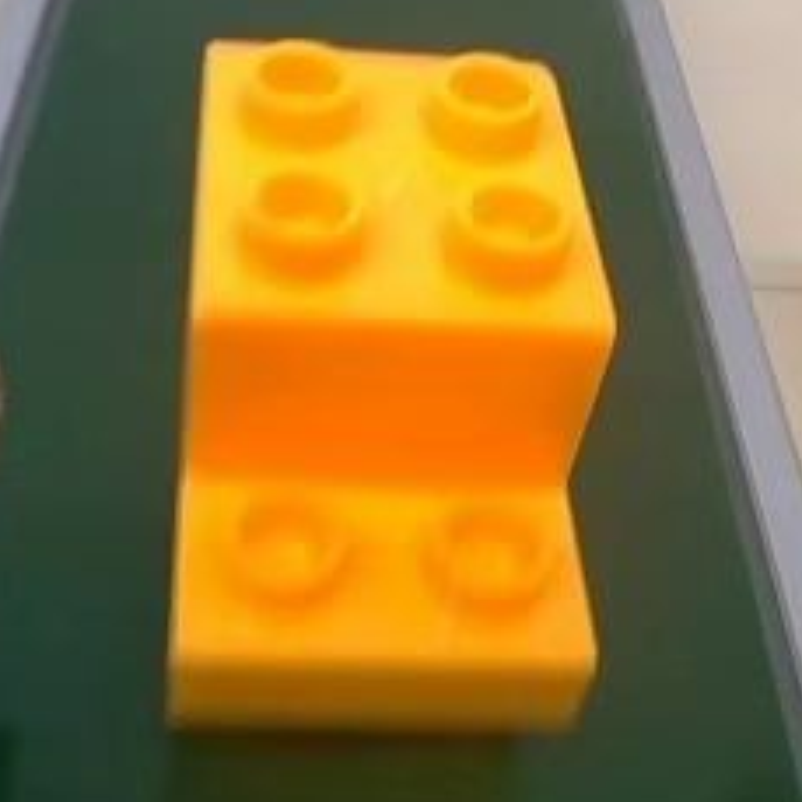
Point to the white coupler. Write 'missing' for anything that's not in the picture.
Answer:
missing
Does the block located at (390, 372) fit in 0.6 inches of space side to side? Write 'missing' for anything that's not in the picture.
Answer:
no
